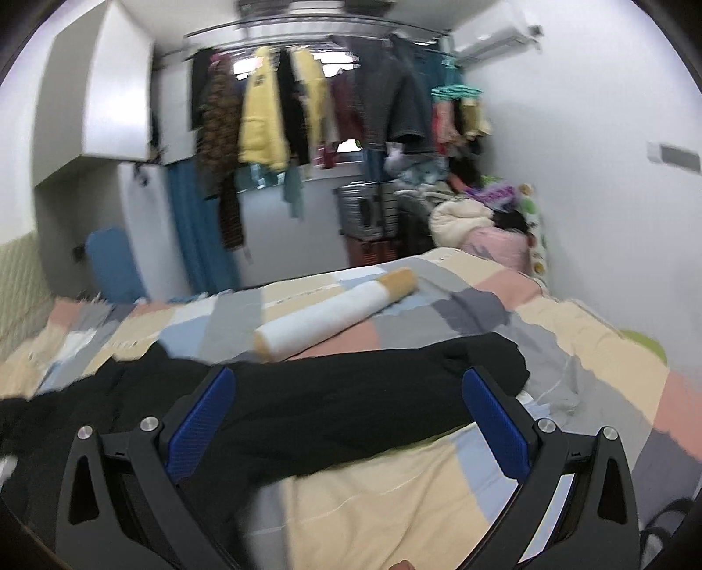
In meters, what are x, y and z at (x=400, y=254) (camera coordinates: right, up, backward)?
(0.394, 0.245, -1.931)

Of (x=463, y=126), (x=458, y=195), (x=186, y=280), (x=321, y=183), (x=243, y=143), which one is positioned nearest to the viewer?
(x=243, y=143)

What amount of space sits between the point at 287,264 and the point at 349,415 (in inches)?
84.41

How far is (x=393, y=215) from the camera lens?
1.833 m

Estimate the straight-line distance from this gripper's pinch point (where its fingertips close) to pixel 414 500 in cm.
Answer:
24.8

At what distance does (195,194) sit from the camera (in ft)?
5.941

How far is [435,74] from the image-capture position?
4.263ft

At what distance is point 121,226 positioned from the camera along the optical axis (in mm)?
1089

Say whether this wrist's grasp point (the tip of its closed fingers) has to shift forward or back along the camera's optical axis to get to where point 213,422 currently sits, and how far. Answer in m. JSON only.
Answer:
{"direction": "back", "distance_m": 0.043}

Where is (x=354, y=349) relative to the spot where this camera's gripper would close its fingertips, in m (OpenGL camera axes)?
(0.016, -0.088, -0.414)

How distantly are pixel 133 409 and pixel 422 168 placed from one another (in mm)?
2081

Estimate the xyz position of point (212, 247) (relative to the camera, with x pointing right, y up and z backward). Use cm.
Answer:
(-109.1, 33.2, -199.7)

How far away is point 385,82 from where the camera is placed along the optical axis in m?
1.136

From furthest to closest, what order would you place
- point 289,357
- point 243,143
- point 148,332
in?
point 243,143 → point 148,332 → point 289,357

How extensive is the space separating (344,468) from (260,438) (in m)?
0.116

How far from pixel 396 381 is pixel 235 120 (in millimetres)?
1254

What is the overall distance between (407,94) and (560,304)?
1.296m

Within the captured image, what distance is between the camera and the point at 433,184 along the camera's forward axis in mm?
1768

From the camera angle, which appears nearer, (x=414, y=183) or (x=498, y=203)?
(x=498, y=203)

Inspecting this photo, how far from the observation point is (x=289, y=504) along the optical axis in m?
0.245

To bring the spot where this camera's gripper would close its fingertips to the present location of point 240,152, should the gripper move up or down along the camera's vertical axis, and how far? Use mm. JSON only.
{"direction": "up", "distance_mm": 676}

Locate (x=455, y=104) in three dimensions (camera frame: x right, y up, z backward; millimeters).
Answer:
(698, 1182, -1330)

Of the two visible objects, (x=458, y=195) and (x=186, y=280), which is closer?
(x=458, y=195)

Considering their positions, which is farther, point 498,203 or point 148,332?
point 498,203

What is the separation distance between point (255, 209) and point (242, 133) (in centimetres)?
110.5

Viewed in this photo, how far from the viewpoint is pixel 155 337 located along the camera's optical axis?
0.660 meters

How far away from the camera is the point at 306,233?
232.6 cm
